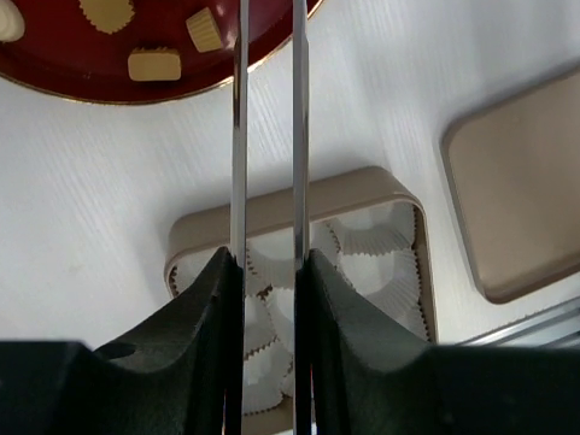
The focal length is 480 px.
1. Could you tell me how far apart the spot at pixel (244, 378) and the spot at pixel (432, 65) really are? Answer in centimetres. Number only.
29.2
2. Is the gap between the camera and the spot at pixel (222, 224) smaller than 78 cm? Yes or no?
Yes
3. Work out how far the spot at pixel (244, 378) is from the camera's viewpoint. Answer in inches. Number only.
15.9
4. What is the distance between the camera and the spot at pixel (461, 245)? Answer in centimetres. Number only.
41.4
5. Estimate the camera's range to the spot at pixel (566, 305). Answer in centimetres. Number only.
46.8
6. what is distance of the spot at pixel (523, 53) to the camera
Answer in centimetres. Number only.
35.0
